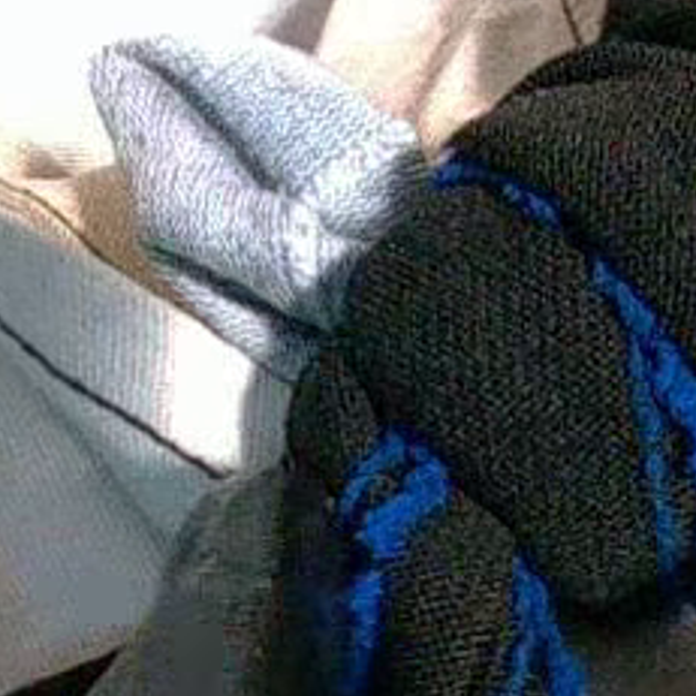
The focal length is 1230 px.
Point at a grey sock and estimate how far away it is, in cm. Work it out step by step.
Location: (239, 158)
Edges: (162, 264), (306, 56)
Size in pixels = sqrt((306 - 162)^2 + (264 - 56)^2) = 253 px
Physical size: about 2.4 cm
Depth = focal length * physical size / size in pixels = 1230 * 2.4 / 253 = 11.7 cm
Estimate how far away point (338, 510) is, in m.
0.09
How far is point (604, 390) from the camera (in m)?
0.09
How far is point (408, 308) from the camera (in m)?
0.09
